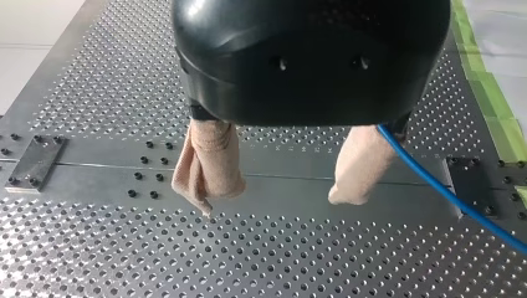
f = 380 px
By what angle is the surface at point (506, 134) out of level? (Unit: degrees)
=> ~0 deg
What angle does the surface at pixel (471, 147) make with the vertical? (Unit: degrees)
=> ~90 deg
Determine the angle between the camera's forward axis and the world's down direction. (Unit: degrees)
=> ~41 deg
